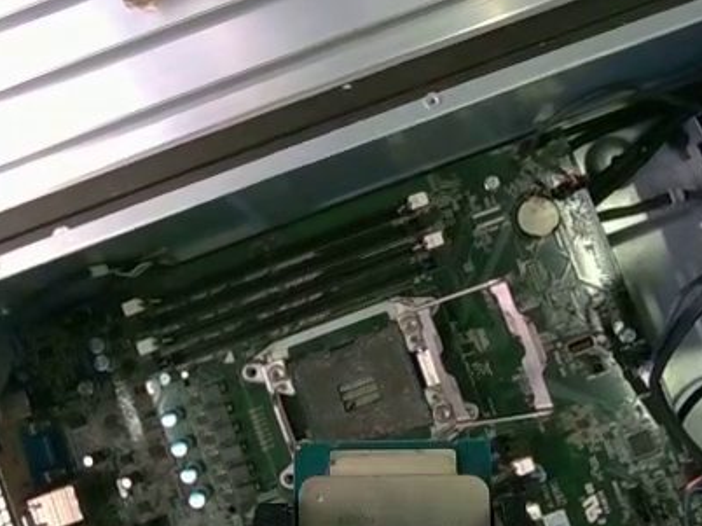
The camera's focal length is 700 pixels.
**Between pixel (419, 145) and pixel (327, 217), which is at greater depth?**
That's pixel (327, 217).

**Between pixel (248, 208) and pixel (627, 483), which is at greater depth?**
That's pixel (627, 483).

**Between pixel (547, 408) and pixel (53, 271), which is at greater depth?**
That's pixel (547, 408).

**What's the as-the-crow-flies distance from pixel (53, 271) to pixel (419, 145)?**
The distance is about 159 millimetres.

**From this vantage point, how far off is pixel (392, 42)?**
About 378 millimetres from the camera.

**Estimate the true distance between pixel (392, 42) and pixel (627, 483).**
I get 258 millimetres.

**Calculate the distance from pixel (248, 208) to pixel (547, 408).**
Straight line: 175 millimetres.

